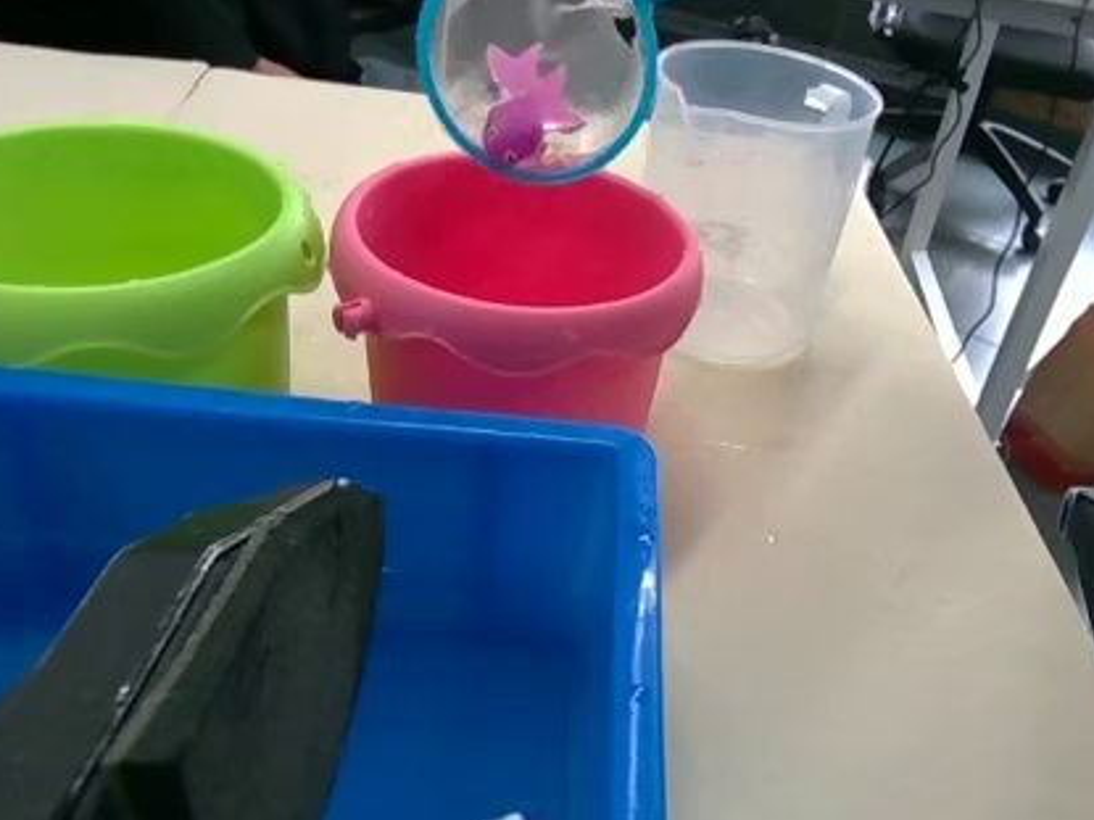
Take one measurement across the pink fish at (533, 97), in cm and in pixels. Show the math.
Physical size ≈ 3.4 cm
Endpoints: (533, 46), (533, 156)
Size in pixels = 156 - 46 = 110 px
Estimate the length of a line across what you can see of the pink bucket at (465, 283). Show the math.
Physical size ≈ 10.8 cm
Endpoints: (332, 271), (696, 305)
Size in pixels = sqrt((696 - 332)^2 + (305 - 271)^2) = 366 px
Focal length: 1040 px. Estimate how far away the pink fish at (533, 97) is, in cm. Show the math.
Distance = focal length * physical size / size in pixels = 1040 * 3.4 / 110 = 32.1 cm
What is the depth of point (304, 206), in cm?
30.6
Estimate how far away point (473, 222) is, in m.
0.37
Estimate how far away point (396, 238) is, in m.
0.34
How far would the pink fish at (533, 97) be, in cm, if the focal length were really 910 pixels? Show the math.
Distance = focal length * physical size / size in pixels = 910 * 3.4 / 110 = 28.1 cm
